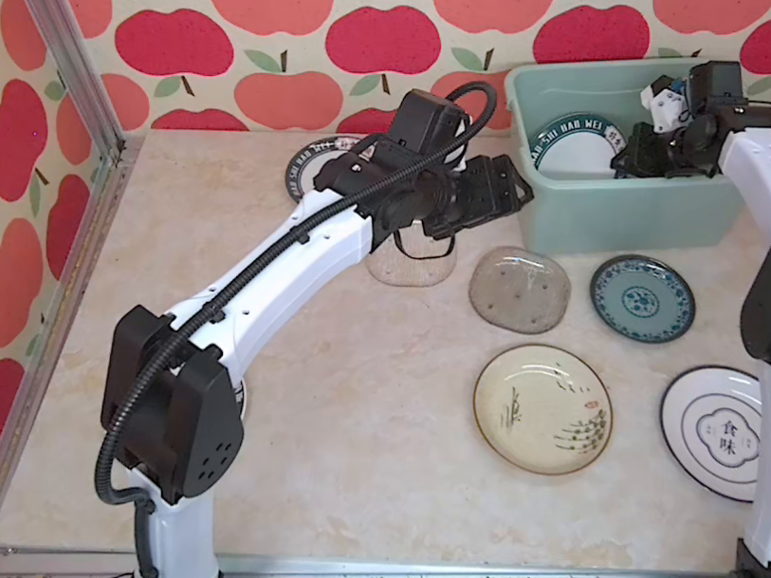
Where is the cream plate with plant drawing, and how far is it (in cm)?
(541, 410), 92.2 cm
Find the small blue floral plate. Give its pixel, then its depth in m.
(647, 301), 1.023 m
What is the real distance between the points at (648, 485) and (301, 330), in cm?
50.3
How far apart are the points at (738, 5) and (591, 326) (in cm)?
54.5
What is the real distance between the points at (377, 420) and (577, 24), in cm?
67.5
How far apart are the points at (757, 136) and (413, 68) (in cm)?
57.3
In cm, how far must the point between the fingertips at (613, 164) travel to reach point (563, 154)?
8.8
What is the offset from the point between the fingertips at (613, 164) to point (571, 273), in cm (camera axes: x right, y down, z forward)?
-6.0, 16.5, 1.2
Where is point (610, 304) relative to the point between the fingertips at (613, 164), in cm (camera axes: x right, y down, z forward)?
-1.3, 20.6, -2.8
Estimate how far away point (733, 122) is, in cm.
77.8
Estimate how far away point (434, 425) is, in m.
0.909
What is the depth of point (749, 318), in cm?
67.4
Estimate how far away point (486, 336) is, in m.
0.990
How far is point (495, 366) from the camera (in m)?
0.935
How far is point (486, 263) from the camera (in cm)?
105.5
